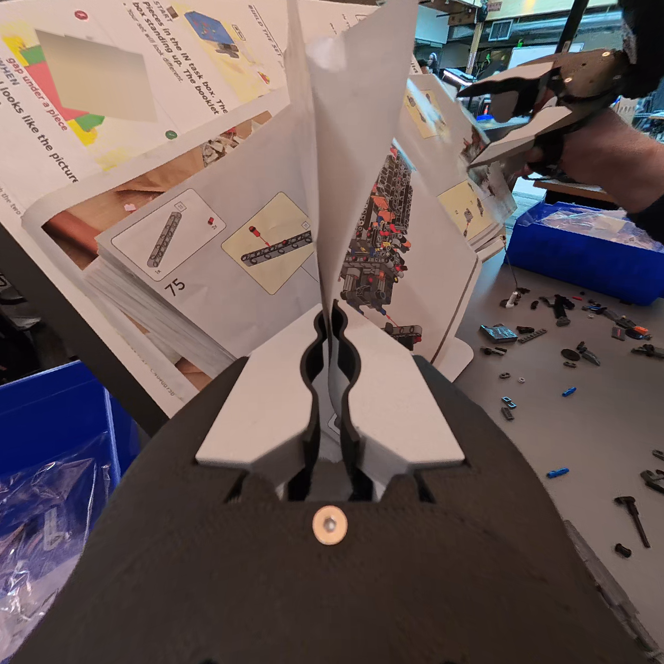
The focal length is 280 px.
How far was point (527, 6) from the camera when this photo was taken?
4.79m

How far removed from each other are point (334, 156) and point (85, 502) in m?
0.36

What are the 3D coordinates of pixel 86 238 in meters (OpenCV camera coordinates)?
(-0.132, -0.050, 0.150)

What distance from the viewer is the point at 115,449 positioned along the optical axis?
0.21 meters

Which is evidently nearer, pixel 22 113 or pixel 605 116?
pixel 22 113

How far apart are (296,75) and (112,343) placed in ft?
0.52

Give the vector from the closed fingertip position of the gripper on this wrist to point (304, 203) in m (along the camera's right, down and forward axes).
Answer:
(-0.019, -0.073, 0.040)

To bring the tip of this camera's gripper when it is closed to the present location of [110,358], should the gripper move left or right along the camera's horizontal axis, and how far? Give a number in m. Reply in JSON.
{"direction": "left", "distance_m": 0.125}

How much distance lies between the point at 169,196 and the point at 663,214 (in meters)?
0.53

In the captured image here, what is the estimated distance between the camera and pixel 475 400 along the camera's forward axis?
368 mm

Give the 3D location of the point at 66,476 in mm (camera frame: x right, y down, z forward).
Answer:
(-264, 144, 278)

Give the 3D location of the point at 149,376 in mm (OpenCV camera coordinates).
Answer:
(-106, 26, 162)

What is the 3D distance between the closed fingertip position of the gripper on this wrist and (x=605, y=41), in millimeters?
7296

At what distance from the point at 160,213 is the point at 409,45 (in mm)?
143

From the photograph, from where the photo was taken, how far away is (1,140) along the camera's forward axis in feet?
0.48

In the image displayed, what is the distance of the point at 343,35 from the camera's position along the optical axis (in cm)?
8.8

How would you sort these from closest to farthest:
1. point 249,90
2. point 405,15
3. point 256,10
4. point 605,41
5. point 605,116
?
point 405,15 < point 249,90 < point 256,10 < point 605,116 < point 605,41

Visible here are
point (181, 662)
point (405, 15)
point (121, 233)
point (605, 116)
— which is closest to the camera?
point (181, 662)

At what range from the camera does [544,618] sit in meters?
0.04

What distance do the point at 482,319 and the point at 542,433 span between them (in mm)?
222

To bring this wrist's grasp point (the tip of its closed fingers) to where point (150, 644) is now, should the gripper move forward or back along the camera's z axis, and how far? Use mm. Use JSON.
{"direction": "back", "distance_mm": 114}

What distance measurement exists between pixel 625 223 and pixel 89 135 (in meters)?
0.79

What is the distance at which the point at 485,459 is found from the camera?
63mm

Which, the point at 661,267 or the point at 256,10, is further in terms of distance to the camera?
the point at 661,267

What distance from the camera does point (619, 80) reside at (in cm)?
28.5

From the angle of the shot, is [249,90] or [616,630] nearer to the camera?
[616,630]

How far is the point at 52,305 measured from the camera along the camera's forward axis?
149 mm
